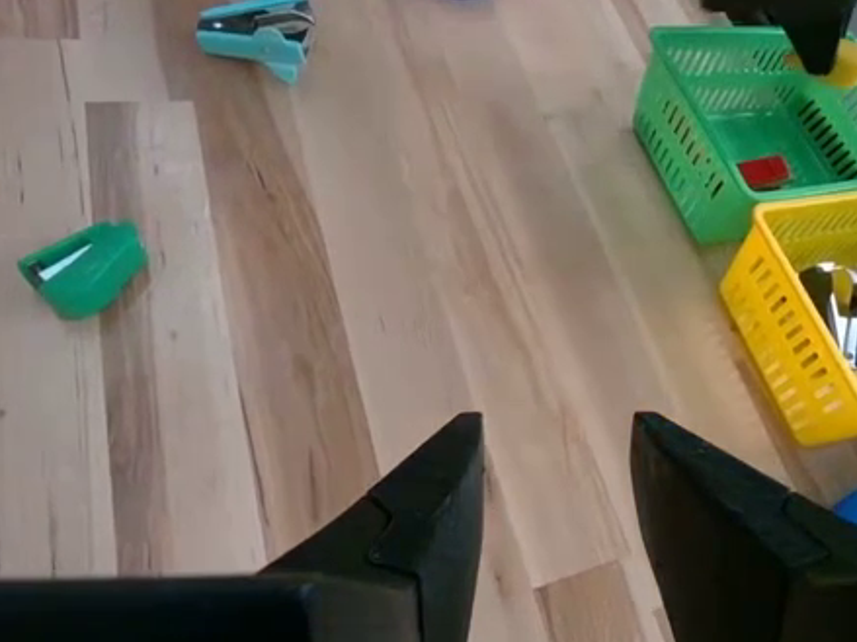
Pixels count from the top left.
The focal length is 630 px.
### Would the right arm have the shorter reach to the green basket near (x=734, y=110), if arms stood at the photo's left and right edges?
yes

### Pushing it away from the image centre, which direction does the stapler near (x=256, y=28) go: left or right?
left

